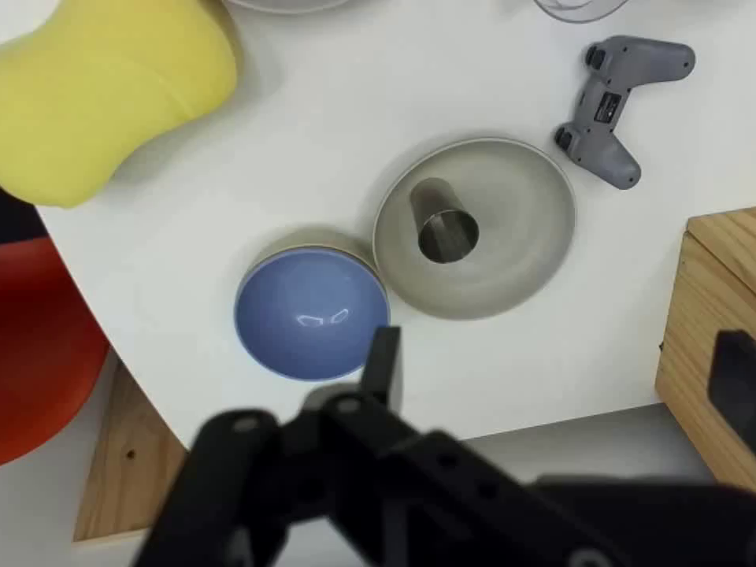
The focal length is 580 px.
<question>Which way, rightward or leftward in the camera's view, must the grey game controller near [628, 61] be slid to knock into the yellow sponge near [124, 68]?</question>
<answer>Leftward</answer>
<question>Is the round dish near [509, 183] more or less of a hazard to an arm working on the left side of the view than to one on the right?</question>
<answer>Less</answer>
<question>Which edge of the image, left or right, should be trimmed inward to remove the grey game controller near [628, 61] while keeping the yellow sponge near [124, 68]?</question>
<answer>Right</answer>
